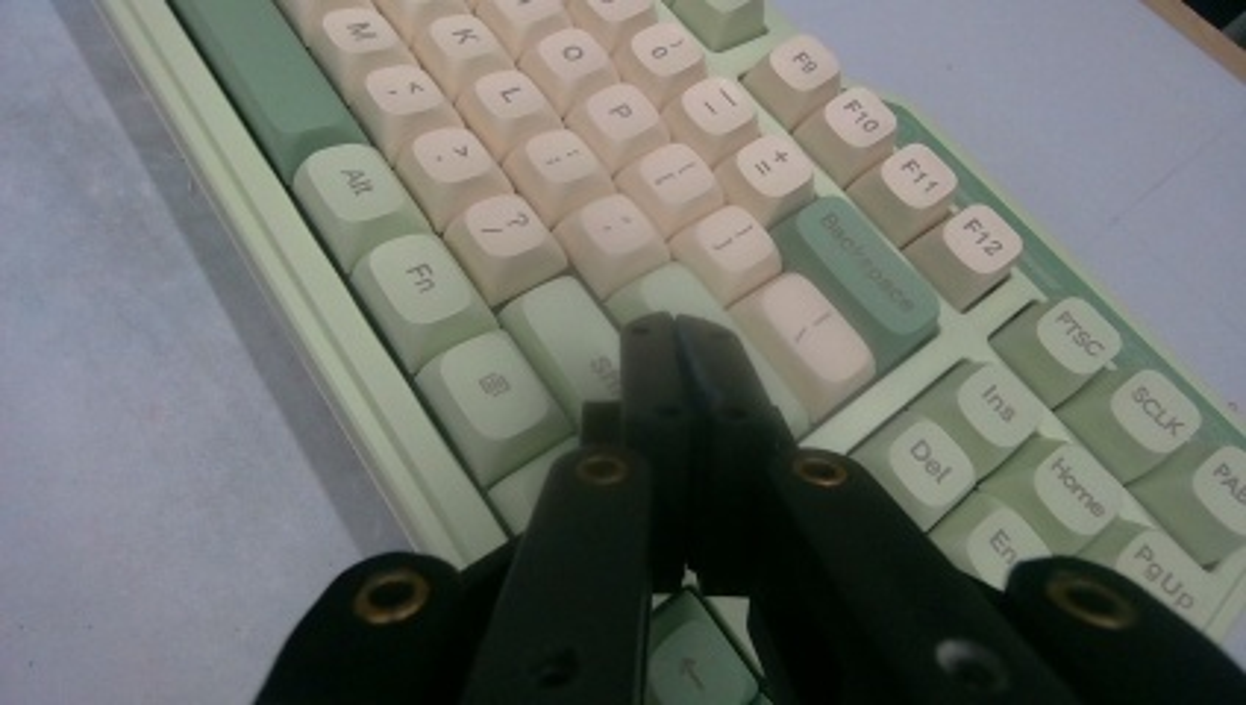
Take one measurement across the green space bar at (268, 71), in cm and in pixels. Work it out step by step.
Actual span ~ 1.7 cm
Edges: (231, 95), (303, 50)
Span in pixels = sqrt((303 - 231)**2 + (95 - 50)**2) = 85 px
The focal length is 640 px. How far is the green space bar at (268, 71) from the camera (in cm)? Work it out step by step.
Distance from the camera = focal length * actual span / span in pixels = 640 * 1.7 / 85 = 12.8 cm
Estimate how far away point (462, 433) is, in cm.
10.2
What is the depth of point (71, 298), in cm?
12.2
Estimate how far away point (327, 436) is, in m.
0.12
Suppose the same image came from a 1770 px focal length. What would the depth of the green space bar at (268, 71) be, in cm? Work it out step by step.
Distance from the camera = focal length * actual span / span in pixels = 1770 * 1.7 / 85 = 35.4 cm
